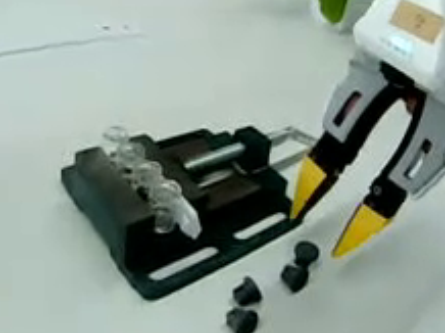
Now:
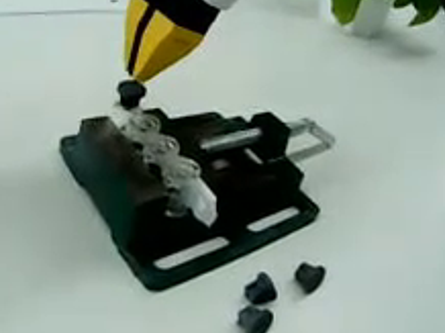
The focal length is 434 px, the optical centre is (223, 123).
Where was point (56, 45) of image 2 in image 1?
[52, 79]
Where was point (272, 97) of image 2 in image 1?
[261, 106]
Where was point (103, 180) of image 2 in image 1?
[98, 204]
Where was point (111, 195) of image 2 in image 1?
[106, 217]
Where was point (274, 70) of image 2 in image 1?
[263, 79]
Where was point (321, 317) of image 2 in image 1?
[308, 316]
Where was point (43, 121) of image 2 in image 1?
[44, 154]
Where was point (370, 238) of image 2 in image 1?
hidden
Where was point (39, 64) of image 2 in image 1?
[37, 99]
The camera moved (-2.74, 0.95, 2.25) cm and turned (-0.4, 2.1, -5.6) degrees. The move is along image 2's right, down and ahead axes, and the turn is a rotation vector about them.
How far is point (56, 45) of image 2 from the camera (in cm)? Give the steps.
In image 1: (52, 79)
Lens distortion: too large to triangulate
Estimated depth: about 43.2 cm
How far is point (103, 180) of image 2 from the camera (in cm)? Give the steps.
In image 1: (98, 204)
Lens distortion: too large to triangulate
Estimated depth: about 24.9 cm
